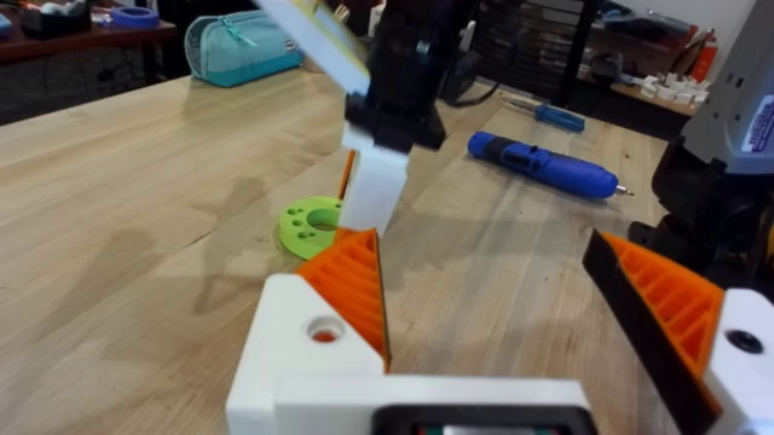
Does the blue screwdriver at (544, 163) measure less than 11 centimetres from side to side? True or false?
true
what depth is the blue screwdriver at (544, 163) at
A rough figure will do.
61 centimetres.
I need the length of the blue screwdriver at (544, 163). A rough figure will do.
About 21 centimetres, I think.
